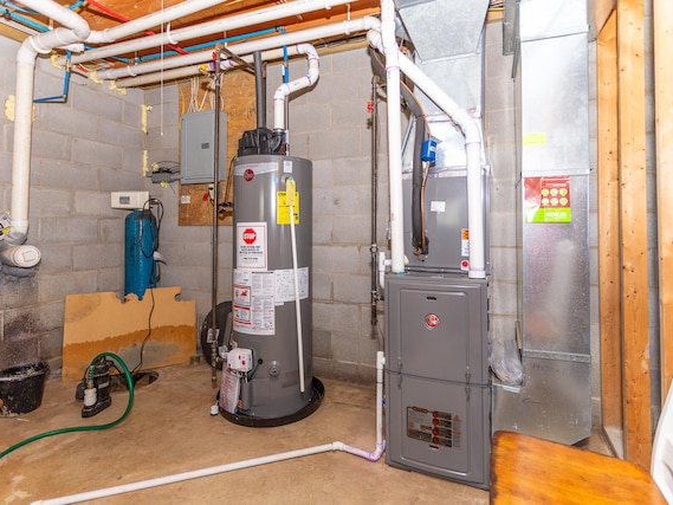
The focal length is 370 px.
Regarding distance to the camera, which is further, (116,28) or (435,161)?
(116,28)

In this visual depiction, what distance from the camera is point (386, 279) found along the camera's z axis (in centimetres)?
169

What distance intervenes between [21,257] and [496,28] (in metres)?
3.24

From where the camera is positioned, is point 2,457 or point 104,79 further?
point 104,79

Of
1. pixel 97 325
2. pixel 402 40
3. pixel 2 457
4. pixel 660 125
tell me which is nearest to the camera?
pixel 660 125

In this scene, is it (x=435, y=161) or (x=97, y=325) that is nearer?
(x=435, y=161)

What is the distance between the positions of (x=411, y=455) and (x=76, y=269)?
108 inches

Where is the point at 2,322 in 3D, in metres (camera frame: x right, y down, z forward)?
(-2.20, 0.46, 2.47)

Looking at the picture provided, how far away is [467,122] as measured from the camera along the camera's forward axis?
162 centimetres

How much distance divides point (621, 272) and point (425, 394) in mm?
1126

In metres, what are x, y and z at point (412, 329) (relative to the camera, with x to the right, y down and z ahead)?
(0.34, 0.34, 1.64)

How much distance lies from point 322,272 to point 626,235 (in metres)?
1.81

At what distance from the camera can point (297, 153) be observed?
279 cm

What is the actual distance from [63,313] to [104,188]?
1030 millimetres

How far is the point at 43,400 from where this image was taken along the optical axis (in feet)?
7.72

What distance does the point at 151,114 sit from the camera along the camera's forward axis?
10.9ft

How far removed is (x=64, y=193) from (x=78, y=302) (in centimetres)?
83

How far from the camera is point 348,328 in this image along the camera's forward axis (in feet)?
8.66

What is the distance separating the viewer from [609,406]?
196 centimetres

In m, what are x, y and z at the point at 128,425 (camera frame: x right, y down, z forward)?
(-1.16, 0.96, 2.07)

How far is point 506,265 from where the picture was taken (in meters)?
2.17

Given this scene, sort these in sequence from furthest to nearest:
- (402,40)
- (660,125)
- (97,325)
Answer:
(97,325) > (402,40) > (660,125)

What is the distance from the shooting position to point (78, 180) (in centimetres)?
288
